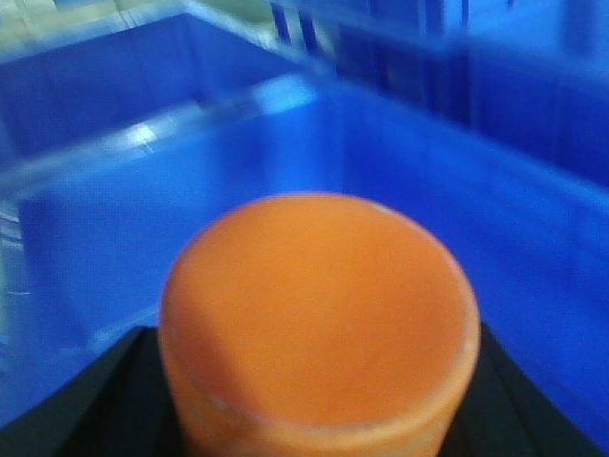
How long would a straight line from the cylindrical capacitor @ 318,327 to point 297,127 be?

About 48.0cm.

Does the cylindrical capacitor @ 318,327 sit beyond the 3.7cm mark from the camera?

yep

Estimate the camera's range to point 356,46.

The camera is 68.4cm from point 356,46.

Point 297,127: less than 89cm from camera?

yep

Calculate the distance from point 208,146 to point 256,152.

Around 5.0cm, point to point.

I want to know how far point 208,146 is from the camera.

Somewhere near 50.6cm.

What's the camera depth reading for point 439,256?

Roughly 9.0cm.

